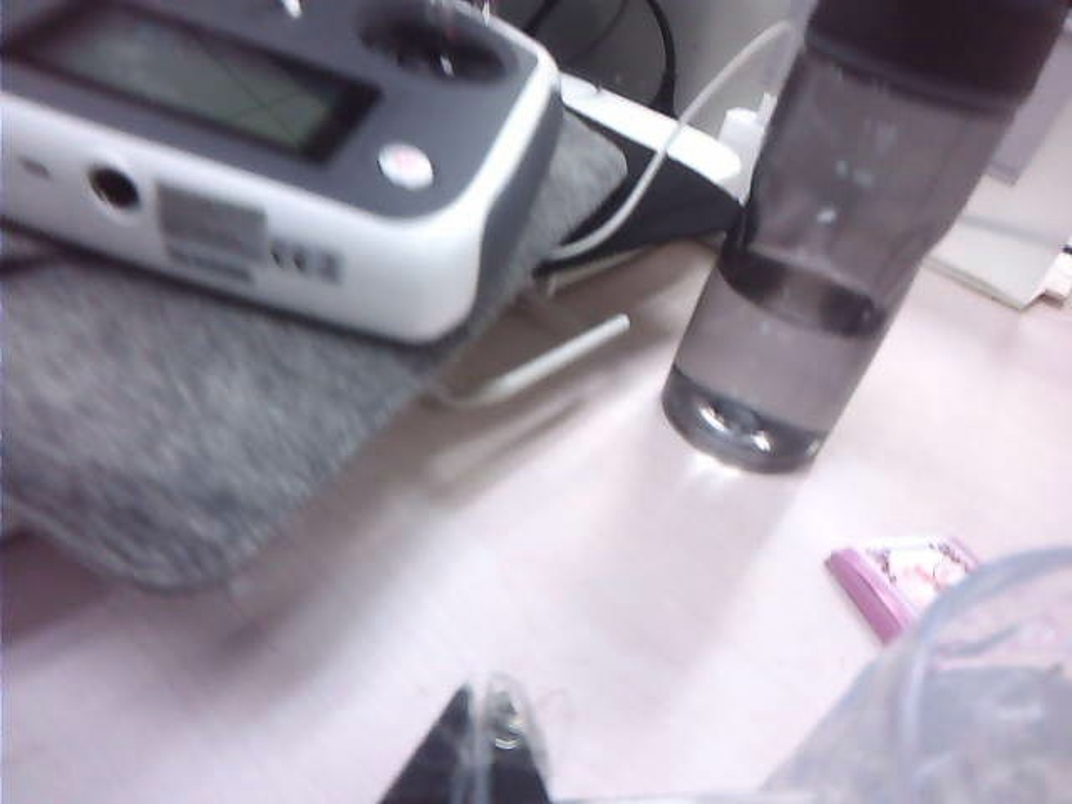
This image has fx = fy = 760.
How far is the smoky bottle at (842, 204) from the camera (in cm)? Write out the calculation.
True size ≈ 6.5 cm
Edges: (760, 156), (926, 254)
Apparent size = √((926 − 760)² + (254 − 156)²) = 193 px
Distance = focal length × true size / apparent size = 760 × 6.5 / 193 = 25.6 cm
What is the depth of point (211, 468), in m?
0.155
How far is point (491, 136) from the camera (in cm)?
21.4
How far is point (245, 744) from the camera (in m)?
0.178
